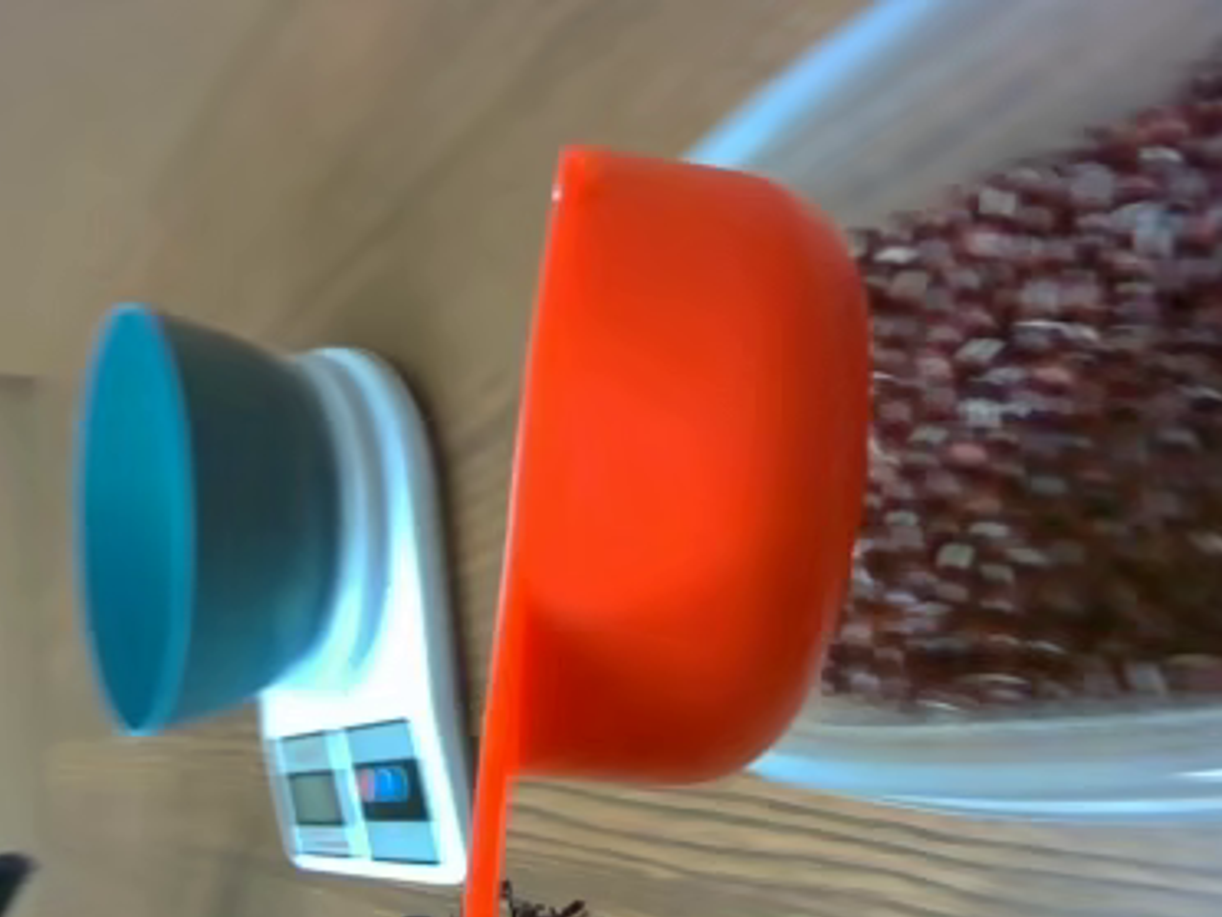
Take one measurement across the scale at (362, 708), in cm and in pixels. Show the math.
Real size ≈ 21.2 cm
Opposite edges: (322, 349), (379, 875)
Size in the image = sqrt((379 - 322)^2 + (875 - 349)^2) = 529 px
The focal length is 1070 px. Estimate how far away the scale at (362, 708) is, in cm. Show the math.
Distance from the camera = focal length * real size / size in the image = 1070 * 21.2 / 529 = 42.9 cm
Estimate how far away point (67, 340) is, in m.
0.974
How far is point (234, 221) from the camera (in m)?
0.610
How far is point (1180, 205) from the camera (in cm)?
16.0
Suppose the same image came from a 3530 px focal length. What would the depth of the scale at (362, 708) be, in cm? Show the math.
Distance from the camera = focal length * real size / size in the image = 3530 * 21.2 / 529 = 141.5 cm
